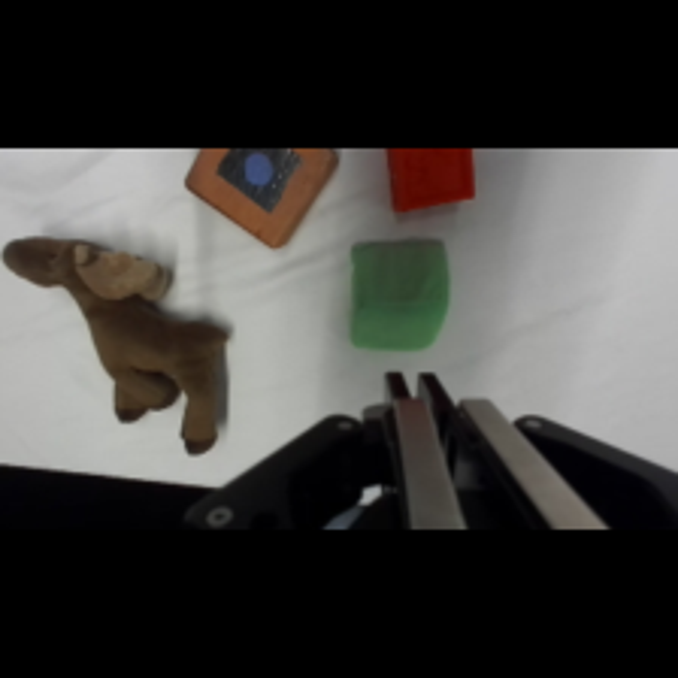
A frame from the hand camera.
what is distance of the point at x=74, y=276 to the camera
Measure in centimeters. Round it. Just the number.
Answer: 30
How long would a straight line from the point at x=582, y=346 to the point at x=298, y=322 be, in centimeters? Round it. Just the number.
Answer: 28
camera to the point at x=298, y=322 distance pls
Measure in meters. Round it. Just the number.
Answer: 0.36
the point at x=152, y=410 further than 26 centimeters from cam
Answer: yes
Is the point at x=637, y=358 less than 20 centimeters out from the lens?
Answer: no
